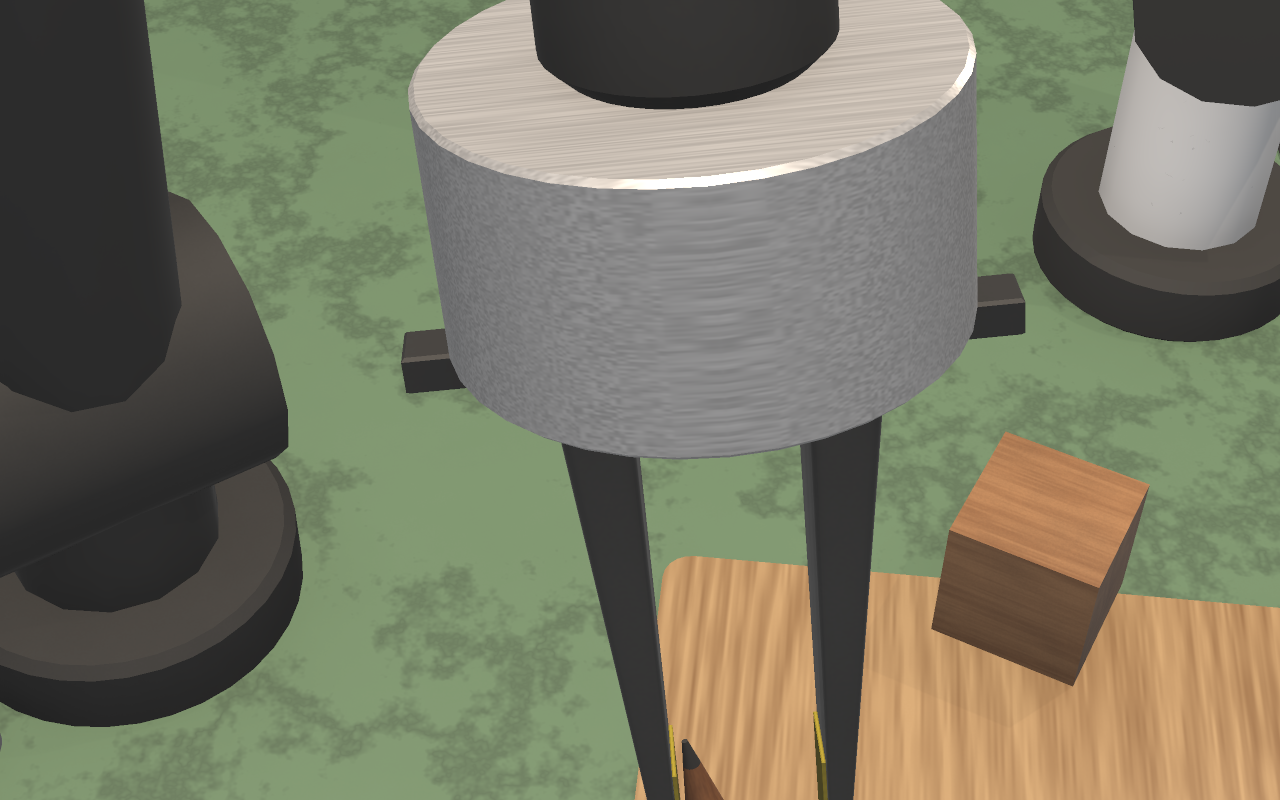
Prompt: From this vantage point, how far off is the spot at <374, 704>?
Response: about 760 millimetres

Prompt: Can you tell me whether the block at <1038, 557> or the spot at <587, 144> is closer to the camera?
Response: the spot at <587, 144>

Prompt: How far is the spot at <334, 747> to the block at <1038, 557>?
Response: about 263 millimetres

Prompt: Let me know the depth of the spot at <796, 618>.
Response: about 789 millimetres

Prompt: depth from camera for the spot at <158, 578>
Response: about 742 millimetres

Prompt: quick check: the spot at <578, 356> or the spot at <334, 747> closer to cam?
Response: the spot at <578, 356>

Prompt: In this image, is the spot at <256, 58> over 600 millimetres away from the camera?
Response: yep

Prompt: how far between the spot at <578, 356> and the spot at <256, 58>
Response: about 825 millimetres

